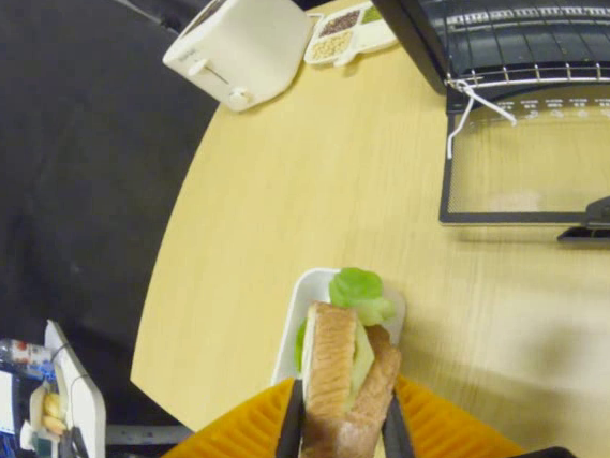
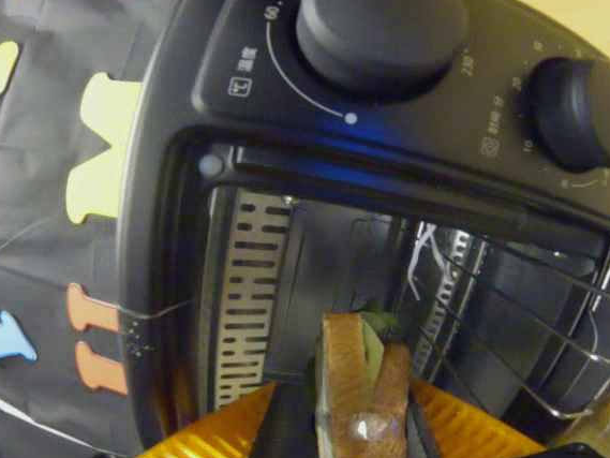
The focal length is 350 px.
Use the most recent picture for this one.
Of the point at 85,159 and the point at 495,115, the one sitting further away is the point at 85,159.
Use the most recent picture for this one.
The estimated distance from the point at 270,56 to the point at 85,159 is 74.3 cm.
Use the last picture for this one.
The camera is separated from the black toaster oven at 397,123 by 6.7 cm.
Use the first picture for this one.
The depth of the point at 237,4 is 32.9 cm.
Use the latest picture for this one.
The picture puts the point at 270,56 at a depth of 6.3 cm.
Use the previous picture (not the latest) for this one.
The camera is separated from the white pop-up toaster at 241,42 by 34.7 cm.
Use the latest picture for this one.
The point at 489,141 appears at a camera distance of 6.8 cm.
